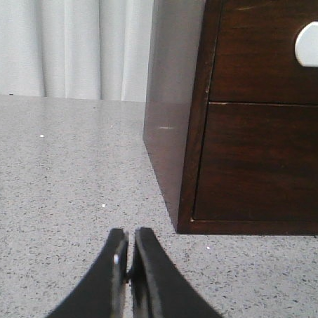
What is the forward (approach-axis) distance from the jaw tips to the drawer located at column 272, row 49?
Roughly 6.1 in
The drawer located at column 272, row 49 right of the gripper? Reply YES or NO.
YES
